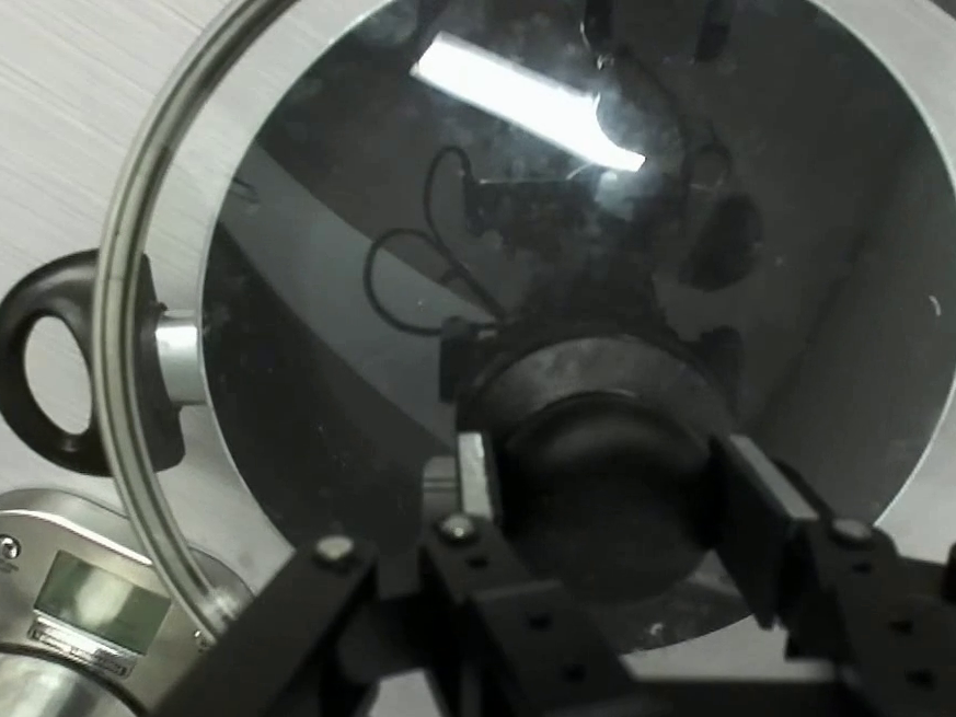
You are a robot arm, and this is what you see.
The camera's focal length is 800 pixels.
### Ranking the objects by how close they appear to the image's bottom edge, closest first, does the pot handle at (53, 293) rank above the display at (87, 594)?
No

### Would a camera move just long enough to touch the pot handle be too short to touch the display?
Yes

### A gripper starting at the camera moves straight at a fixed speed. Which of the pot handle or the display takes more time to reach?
The display

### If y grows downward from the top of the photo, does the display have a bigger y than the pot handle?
Yes

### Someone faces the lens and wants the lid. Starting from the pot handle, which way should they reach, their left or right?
Left

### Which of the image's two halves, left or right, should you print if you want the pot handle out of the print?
Right

